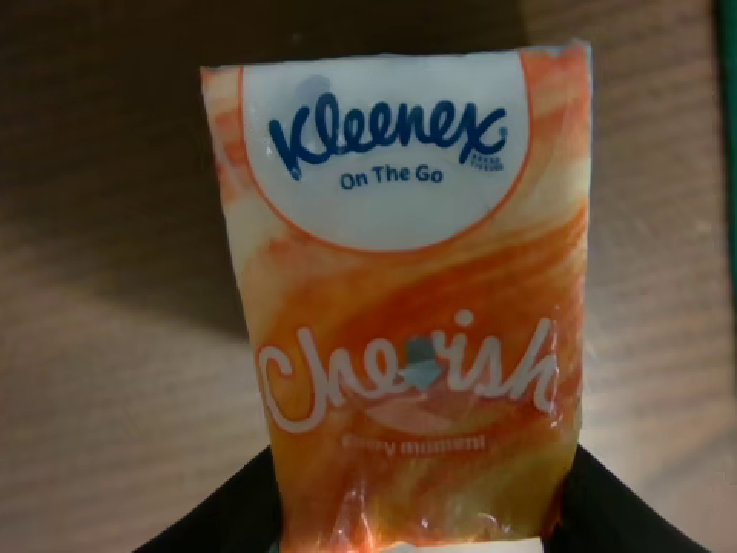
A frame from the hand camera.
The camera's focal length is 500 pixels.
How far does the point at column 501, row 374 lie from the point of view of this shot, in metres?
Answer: I'd say 0.068 metres.
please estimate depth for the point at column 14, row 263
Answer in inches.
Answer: The camera is 4.0 inches from the point at column 14, row 263.
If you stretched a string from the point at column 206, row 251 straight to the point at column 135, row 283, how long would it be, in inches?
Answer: Close to 0.6 inches.
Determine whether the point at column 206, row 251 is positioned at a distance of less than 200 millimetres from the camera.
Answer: yep
